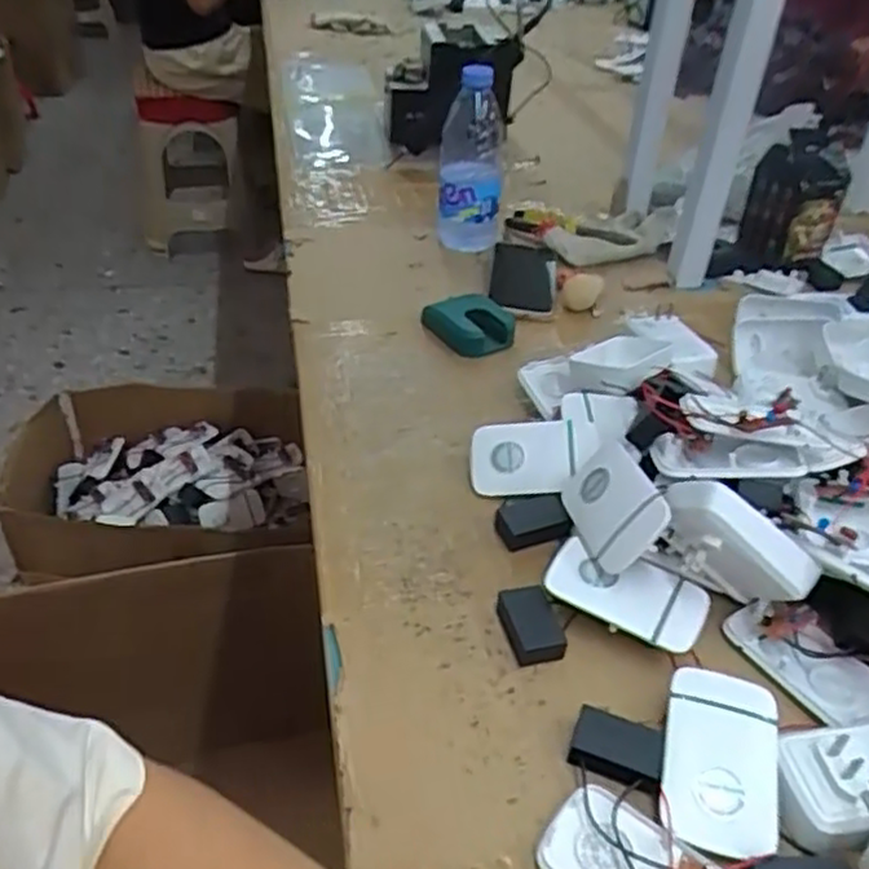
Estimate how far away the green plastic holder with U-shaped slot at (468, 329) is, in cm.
78.8
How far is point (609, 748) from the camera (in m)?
0.43
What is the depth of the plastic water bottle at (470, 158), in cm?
92.8
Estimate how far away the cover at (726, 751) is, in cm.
43.4
